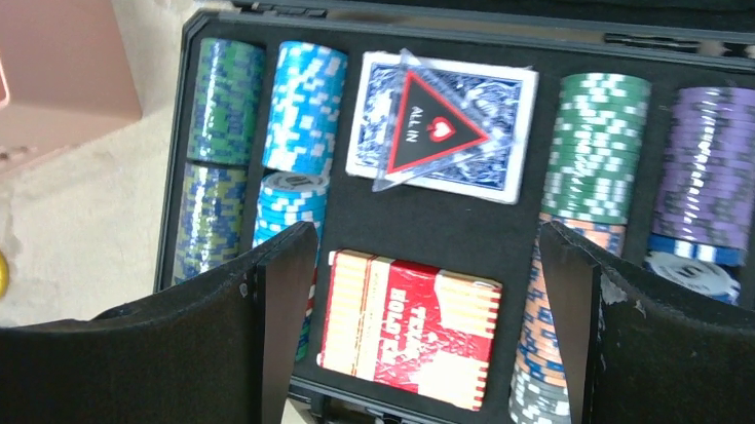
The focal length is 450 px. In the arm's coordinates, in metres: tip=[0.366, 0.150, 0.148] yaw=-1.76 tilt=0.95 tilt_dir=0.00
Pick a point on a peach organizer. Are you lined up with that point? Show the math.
Peach organizer: pixel (63, 94)
Going straight down, the gripper lands at: (469, 219)
Error right in the image ≈ -0.260 m
Error up in the image ≈ 0.075 m
Image right, in the arm's axes = (cos(yaw), sin(yaw)) = (cos(-1.76), sin(-1.76)) = (-0.188, -0.982)
Image up, in the arm's axes = (-sin(yaw), cos(yaw)) = (0.982, -0.188)
Move = error right × image right + error up × image up = -0.260 × (-0.188, -0.982) + 0.075 × (0.982, -0.188) = (0.123, 0.241) m
Goal = tip + move = (0.366, 0.150) + (0.123, 0.241) = (0.489, 0.391) m
Distance to move = √(0.123² + 0.241²) = 0.271 m
Lined up (within 0.02 m)? 0.271 ≥ 0.02, so no
